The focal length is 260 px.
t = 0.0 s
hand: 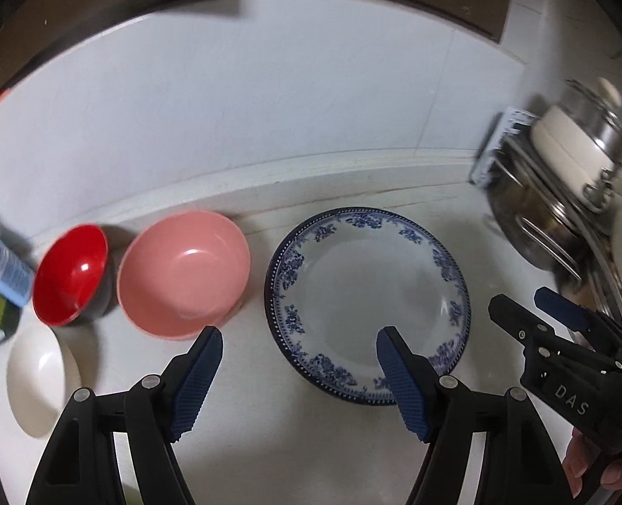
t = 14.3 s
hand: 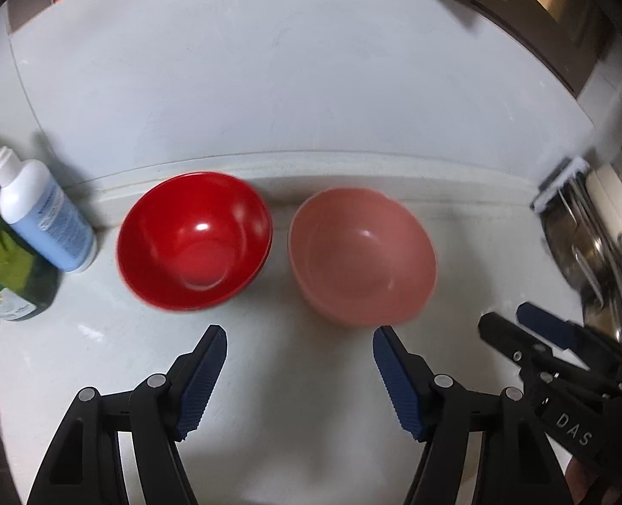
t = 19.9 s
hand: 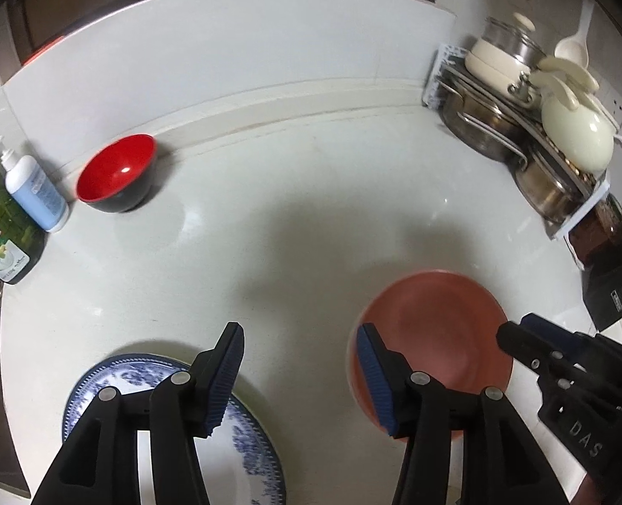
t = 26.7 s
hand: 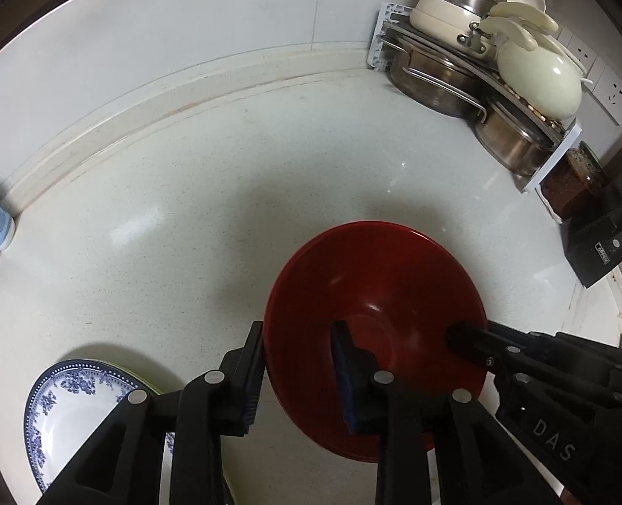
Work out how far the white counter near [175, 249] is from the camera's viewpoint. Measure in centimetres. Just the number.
21.3
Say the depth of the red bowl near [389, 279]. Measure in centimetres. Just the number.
15.9
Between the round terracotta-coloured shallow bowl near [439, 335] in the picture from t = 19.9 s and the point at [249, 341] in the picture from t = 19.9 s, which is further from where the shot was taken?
point at [249, 341] in the picture from t = 19.9 s
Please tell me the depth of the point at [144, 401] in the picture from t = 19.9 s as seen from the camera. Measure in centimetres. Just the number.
6.4
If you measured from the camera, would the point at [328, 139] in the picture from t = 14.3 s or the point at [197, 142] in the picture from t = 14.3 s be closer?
point at [197, 142] in the picture from t = 14.3 s
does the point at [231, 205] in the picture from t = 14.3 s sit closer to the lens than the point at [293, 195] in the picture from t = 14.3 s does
yes
